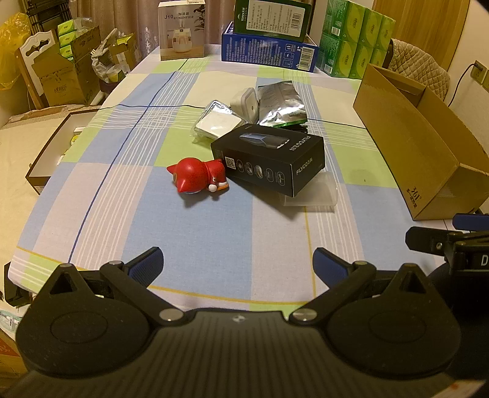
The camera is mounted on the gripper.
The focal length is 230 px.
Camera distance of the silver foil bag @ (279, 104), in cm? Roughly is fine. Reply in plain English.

From the lens, the silver foil bag @ (279, 104) is about 37 cm away.

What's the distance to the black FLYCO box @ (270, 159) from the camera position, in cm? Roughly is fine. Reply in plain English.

From the lens, the black FLYCO box @ (270, 159) is about 24 cm away.

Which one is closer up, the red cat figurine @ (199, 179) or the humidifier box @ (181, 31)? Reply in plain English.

Of the red cat figurine @ (199, 179) and the humidifier box @ (181, 31), nearest the camera position is the red cat figurine.

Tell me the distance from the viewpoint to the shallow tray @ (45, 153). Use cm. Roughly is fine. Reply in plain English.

From the viewpoint of this photo, the shallow tray @ (45, 153) is 57 cm away.

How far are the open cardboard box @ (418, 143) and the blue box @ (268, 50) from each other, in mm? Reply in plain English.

The actual distance between the open cardboard box @ (418, 143) and the blue box @ (268, 50) is close to 479 mm.

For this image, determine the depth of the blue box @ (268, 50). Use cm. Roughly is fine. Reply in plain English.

The z-distance from the camera to the blue box @ (268, 50) is 56 cm.

